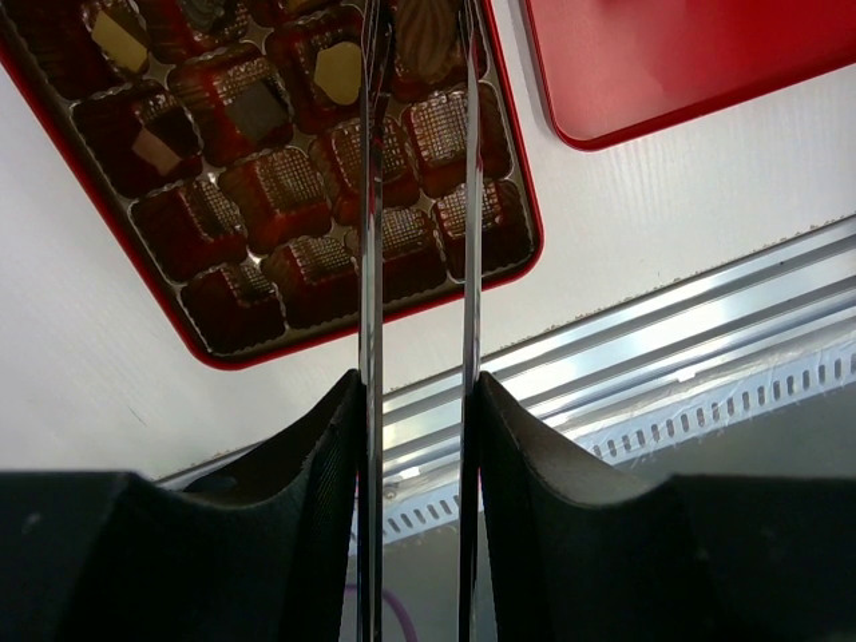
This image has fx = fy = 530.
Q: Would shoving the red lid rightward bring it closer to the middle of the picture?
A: no
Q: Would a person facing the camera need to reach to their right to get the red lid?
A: no
